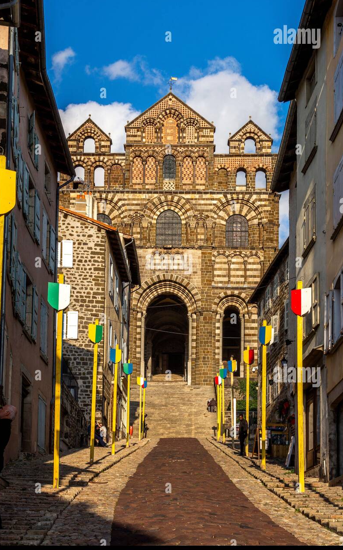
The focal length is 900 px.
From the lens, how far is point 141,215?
198ft

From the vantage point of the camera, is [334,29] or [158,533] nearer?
[158,533]

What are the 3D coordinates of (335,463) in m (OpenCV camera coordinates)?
(3.06, 3.52, 16.68)

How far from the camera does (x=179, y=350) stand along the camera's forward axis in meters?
67.8

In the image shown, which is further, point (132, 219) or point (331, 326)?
point (132, 219)

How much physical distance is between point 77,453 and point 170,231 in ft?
119

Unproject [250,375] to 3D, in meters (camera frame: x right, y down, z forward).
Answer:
(5.08, 6.45, 57.30)

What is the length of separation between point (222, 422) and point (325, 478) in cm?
1990

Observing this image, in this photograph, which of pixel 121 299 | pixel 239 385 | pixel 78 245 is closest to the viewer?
pixel 78 245

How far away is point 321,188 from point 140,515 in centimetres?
1002

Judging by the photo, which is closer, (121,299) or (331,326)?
(331,326)

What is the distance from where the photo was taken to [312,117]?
20.7 m

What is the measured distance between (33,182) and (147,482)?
917cm

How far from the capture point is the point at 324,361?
18.3m

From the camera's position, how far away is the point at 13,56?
703 inches

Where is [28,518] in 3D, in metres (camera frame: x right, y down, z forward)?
(-1.68, 2.86, 10.49)

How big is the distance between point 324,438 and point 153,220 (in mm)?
43585

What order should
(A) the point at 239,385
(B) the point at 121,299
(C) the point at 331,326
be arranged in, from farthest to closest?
(A) the point at 239,385
(B) the point at 121,299
(C) the point at 331,326

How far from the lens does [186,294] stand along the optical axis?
5934cm

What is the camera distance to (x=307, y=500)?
1359 cm

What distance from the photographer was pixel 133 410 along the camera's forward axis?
49.2 m

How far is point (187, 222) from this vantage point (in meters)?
60.3

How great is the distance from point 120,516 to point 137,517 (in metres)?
0.26
